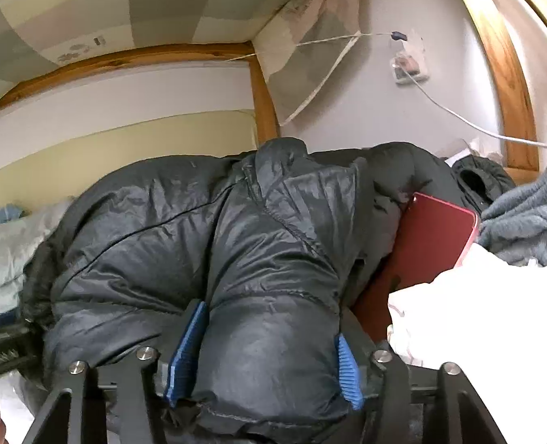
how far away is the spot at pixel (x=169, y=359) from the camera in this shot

Estimated at 2.6 inches.

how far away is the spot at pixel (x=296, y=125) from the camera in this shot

Estimated at 37.4 inches.

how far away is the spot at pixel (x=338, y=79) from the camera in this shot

Estimated at 26.5 inches.

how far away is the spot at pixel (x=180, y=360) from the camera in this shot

Estimated at 2.7 inches.

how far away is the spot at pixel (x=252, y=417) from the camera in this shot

Estimated at 2.5 inches.

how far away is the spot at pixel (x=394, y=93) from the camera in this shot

Estimated at 20.4 inches.

